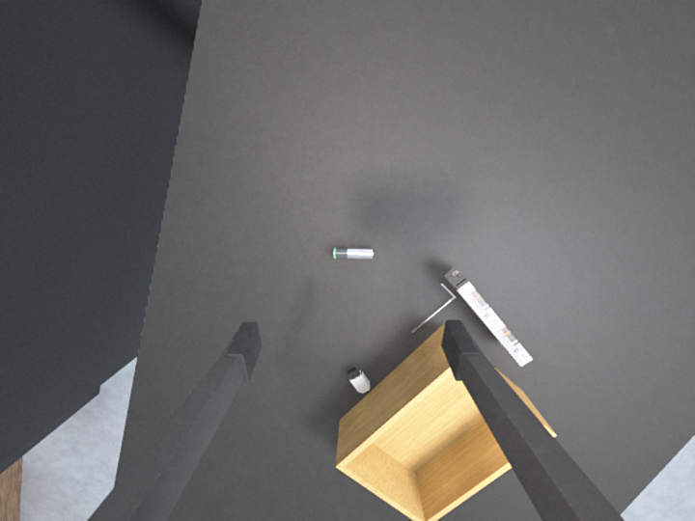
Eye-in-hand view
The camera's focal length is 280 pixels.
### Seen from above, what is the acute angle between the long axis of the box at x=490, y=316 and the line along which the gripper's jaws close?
49 degrees

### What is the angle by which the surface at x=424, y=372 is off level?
90 degrees

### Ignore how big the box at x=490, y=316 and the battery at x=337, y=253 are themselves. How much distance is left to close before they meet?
9.7 cm

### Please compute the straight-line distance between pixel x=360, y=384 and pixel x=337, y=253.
19.7 cm

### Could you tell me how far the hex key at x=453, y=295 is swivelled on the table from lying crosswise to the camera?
46 degrees

